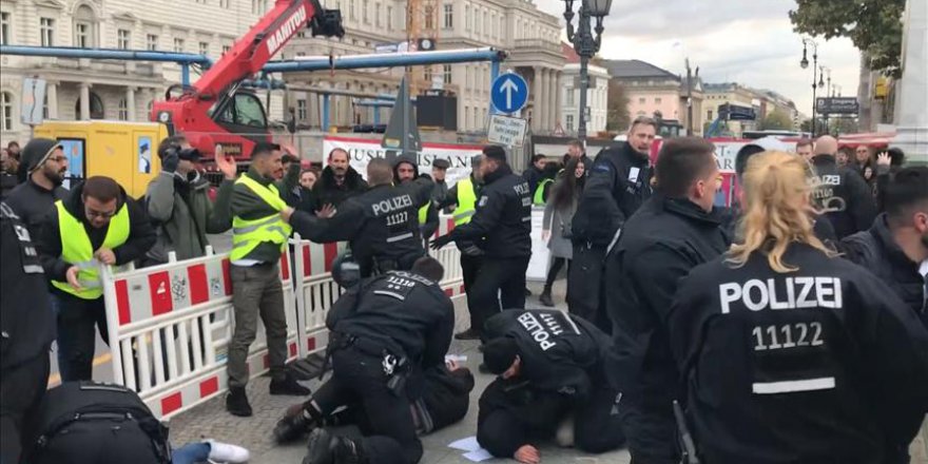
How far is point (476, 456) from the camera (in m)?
5.340
